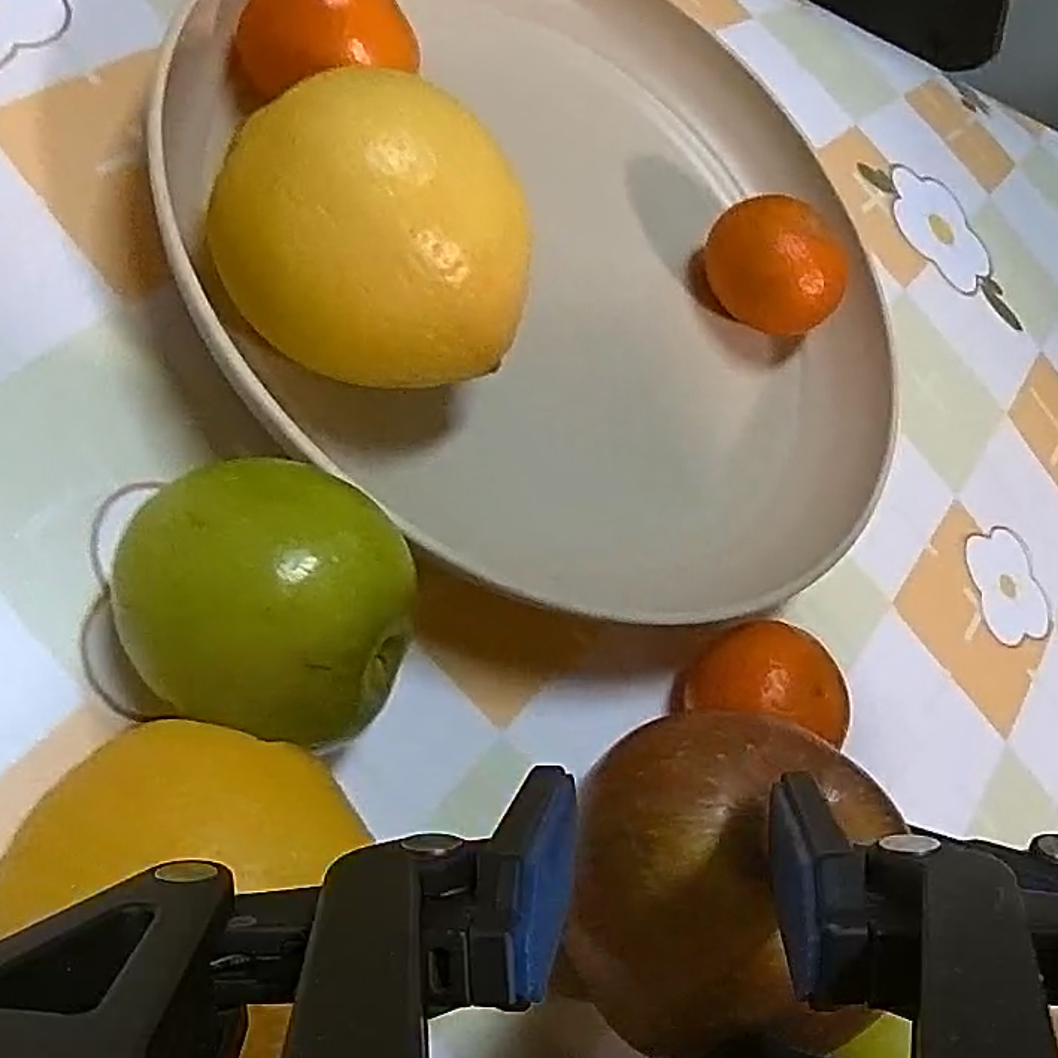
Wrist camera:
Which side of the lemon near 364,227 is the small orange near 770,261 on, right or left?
right
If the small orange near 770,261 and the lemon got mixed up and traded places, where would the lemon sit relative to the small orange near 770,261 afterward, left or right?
right
